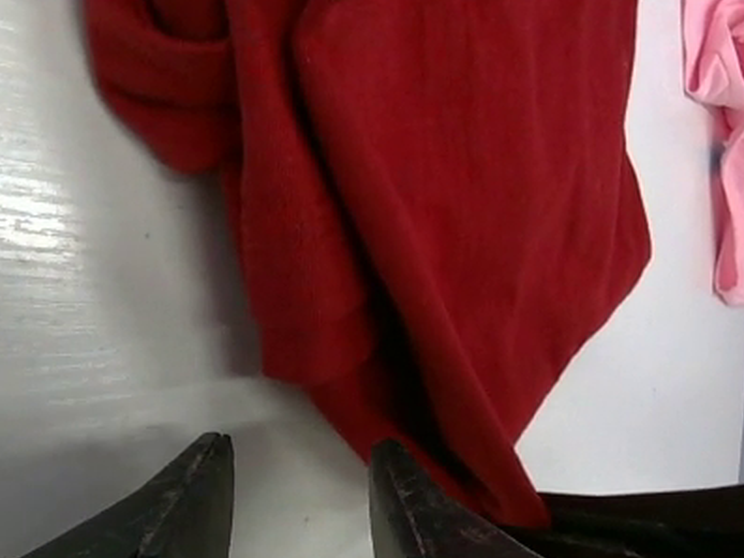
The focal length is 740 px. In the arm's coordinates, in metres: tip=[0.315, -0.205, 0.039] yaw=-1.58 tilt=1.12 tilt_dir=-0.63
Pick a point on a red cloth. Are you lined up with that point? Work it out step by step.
Red cloth: pixel (398, 85)
Spot straight below the gripper: (204, 437)
Error right in the image ≈ 0.036 m
Error up in the image ≈ 0.081 m
Image right, in the arm's axes = (cos(yaw), sin(yaw)) = (cos(-1.58), sin(-1.58)) = (-0.009, -1.000)
Image up, in the arm's axes = (-sin(yaw), cos(yaw)) = (1.000, -0.009)
Move = error right * image right + error up * image up = 0.036 * (-0.009, -1.000) + 0.081 * (1.000, -0.009) = (0.081, -0.037) m
New position = tip + move = (0.315, -0.205) + (0.081, -0.037) = (0.396, -0.242) m
Length of the move = sqrt(0.081^2 + (-0.037)^2) = 0.089 m
Lined up (within 0.02 m)? 0.089 >= 0.02, so no
